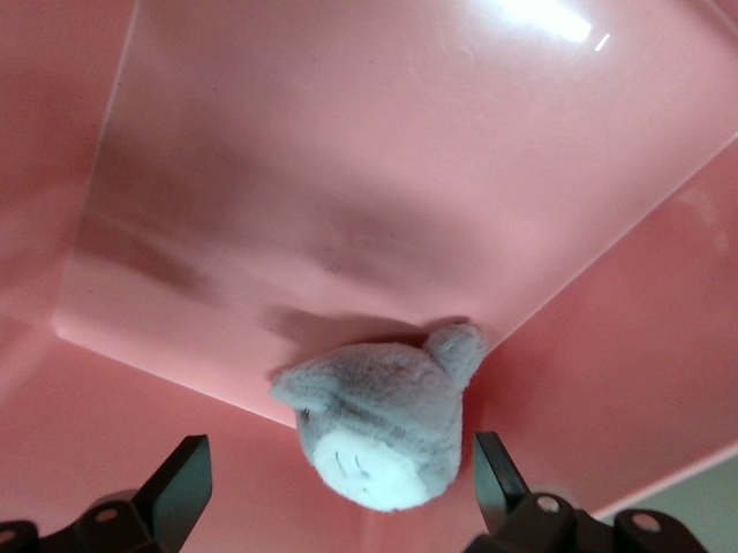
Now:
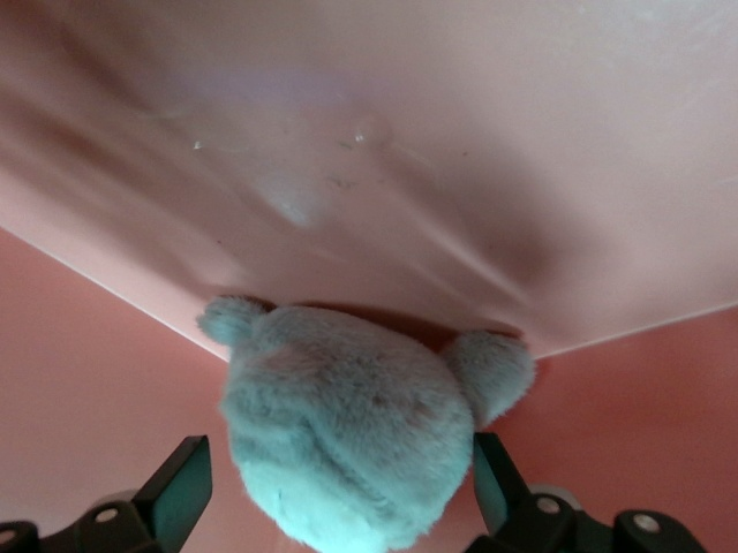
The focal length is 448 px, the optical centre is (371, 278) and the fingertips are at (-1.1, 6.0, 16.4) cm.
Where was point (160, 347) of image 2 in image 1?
[245, 427]
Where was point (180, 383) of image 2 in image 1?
[264, 451]
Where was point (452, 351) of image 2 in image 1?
[426, 344]
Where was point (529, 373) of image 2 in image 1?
[478, 340]
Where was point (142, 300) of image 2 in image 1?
[226, 393]
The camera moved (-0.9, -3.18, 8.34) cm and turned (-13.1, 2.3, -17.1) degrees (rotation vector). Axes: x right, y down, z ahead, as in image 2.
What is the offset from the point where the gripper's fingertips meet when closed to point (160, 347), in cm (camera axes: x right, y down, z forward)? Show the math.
Same point in image 1: (245, 427)
Lens distortion: small
With the camera's turn undone = (245, 427) rotated by (13.1, -2.3, 17.1) degrees = (208, 278)
Disparity in y = 278 - 347 = -69 px
Pixels from centre = 278 - 278 = 0 px
Depth = (focal length * move down - pixels from centre * move ahead) / disparity = (448 * (-3.18) - 0 * 8.34) / (-69) = (-1424.64 - 0) / (-69) = -1424.64 / (-69) = 20.6 cm
Right of the camera = (x - centre x) * depth / focal length = (160 - 371) * 20.6 / 448 = -9.7 cm
Down from the camera = (y - centre y) * depth / focal length = (347 - 278) * 20.6 / 448 = 3.2 cm
Offset = (right, down, depth) - fingertips = (-9.7, 3.2, 20.6) - (-1.1, 6.0, 16.4) = (-8.6, -2.8, 4.2) cm
Between the fingers? no
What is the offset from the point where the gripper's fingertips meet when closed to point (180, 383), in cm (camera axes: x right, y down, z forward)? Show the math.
Same point in image 1: (264, 451)
Lens distortion: small
With the camera's turn undone = (264, 451) rotated by (13.1, -2.3, 17.1) degrees = (221, 305)
Disparity in y = 305 - 383 = -78 px
Pixels from centre = 305 - 278 = 27 px
Depth = (focal length * move down - pixels from centre * move ahead) / disparity = (448 * (-3.18) - 27 * 8.34) / (-78) = (-1424.64 - 225.18) / (-78) = -1649.82 / (-78) = 21.2 cm
Right of the camera = (x - centre x) * depth / focal length = (180 - 371) * 21.2 / 448 = -9.0 cm
Down from the camera = (y - centre y) * depth / focal length = (383 - 278) * 21.2 / 448 = 5.0 cm
Offset = (right, down, depth) - fingertips = (-9.0, 5.0, 21.2) - (-1.1, 6.0, 16.4) = (-7.9, -1.0, 4.8) cm
Between the fingers? no
